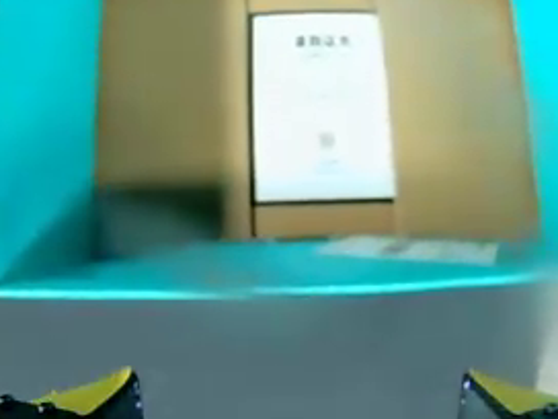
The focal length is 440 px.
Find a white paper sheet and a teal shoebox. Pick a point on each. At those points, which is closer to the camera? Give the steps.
White paper sheet: at (321, 105), depth ≈ 34.8 cm
Teal shoebox: at (40, 109), depth ≈ 25.2 cm
Depths: 25.2 < 34.8
Closer: teal shoebox
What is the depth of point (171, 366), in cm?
34.9
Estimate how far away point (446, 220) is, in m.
0.347
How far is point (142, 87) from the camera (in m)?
0.343
